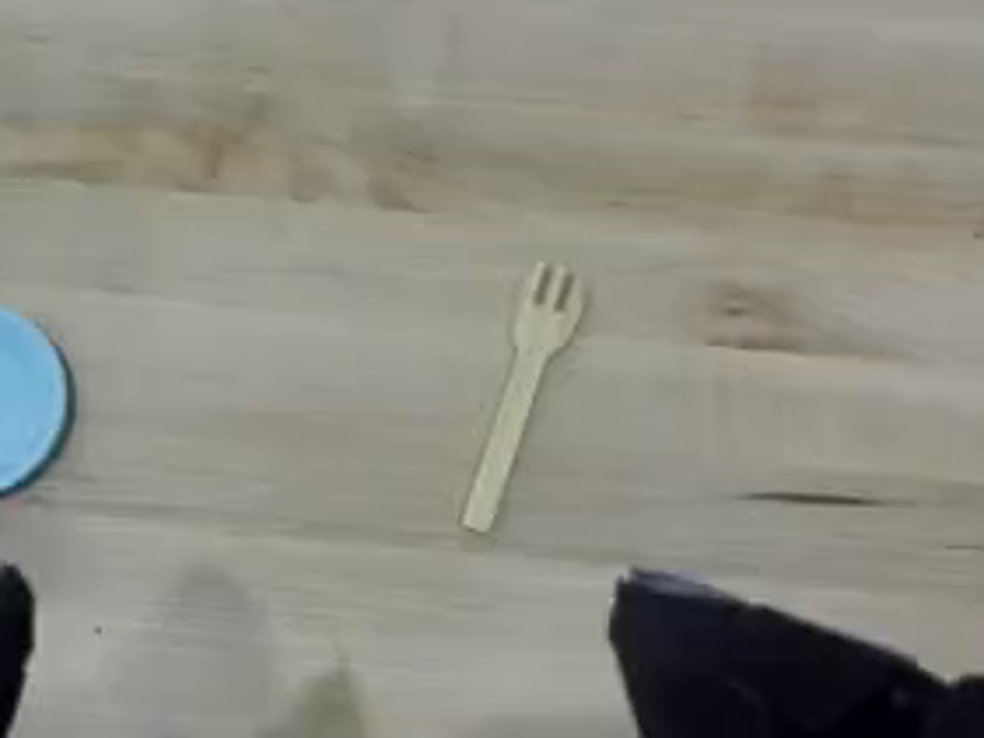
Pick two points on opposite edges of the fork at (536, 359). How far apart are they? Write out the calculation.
Physical size ~ 10.8 cm
Endpoints: (493, 526), (561, 265)
Apparent size = sqrt((561 - 493)**2 + (526 - 265)**2) = 270 px
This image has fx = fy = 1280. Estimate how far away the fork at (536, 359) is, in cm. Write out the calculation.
Depth = focal length * physical size / apparent size = 1280 * 10.8 / 270 = 51.2 cm
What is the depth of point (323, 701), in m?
0.479
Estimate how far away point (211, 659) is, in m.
0.483
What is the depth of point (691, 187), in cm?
51.3
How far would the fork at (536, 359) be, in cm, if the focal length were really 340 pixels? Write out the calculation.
Depth = focal length * physical size / apparent size = 340 * 10.8 / 270 = 13.6 cm
